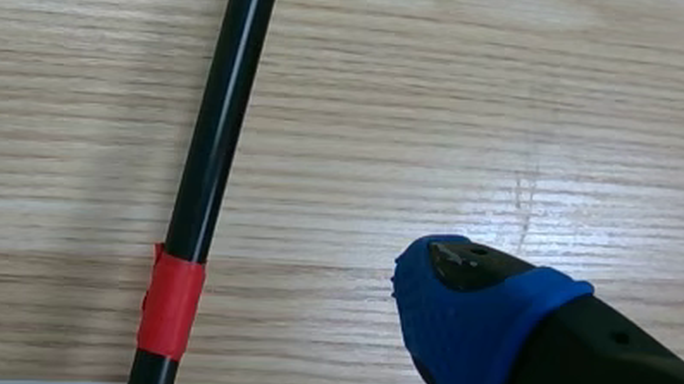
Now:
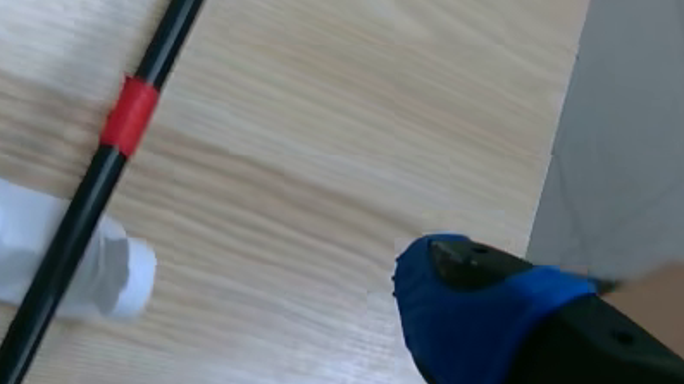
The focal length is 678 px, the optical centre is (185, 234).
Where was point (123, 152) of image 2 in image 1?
[172, 358]
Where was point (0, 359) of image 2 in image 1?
out of view
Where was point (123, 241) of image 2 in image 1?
out of view
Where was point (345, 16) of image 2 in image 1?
[457, 34]
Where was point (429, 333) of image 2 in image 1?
on the gripper
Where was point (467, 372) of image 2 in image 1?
on the gripper
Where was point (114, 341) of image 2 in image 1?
out of view
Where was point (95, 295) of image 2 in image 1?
out of view
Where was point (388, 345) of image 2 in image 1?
out of view
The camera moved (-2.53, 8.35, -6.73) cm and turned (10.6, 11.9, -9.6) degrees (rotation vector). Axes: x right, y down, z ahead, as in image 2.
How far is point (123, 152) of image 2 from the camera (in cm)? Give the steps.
In image 1: (172, 358)
Lens distortion: small
Without the rotation = (172, 358) rotated by (-10.6, -11.9, 9.6) degrees = (-10, 483)
Shift in y = 483 - 152 = 331 px
Pixels from centre = 483 - 234 = 249 px
Depth = (focal length · move down - pixels from centre · move ahead) / shift = (678 · 8.35 - 249 · (-6.73)) / 331 = (5661.3 - (-1675.77)) / 331 = 7337.07 / 331 = 22.2 cm
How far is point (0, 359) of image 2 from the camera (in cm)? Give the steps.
In image 1: out of view, so can't triangulate
Depth ≈ 20.8 cm
